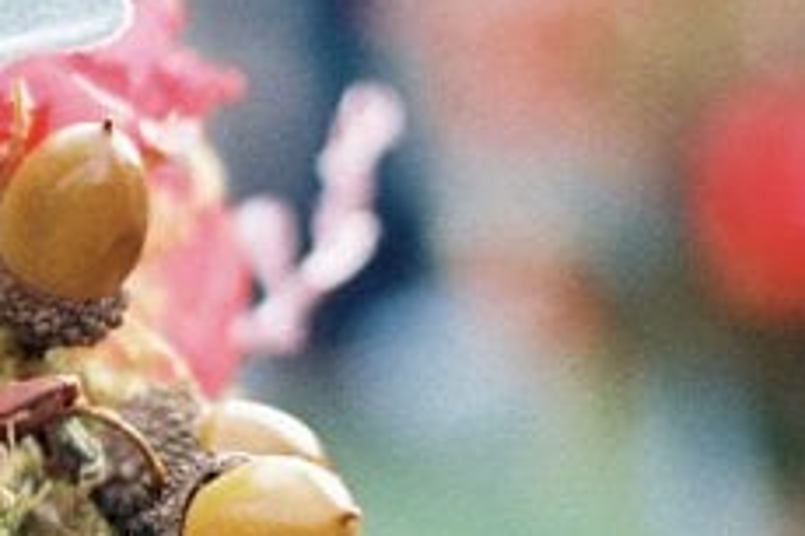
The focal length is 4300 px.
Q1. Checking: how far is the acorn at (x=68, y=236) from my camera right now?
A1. roughly 47.8 cm

